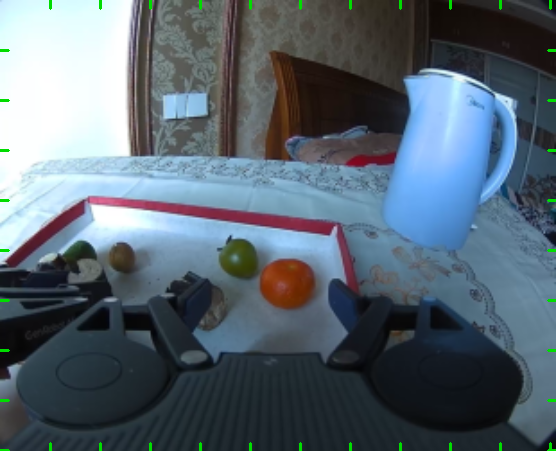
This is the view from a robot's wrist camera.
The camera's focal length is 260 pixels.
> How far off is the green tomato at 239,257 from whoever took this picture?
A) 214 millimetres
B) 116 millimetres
A
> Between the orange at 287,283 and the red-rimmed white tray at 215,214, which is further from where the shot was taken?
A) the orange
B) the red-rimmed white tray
B
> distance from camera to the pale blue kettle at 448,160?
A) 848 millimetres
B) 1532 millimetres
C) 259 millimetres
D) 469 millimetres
C
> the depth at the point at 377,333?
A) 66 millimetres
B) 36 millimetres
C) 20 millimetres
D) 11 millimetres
A
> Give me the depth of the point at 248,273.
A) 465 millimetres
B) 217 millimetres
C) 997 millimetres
B
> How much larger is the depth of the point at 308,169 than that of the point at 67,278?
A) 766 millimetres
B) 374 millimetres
B
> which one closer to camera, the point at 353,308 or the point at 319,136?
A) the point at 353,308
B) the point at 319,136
A
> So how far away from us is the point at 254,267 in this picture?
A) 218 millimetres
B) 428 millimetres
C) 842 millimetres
A
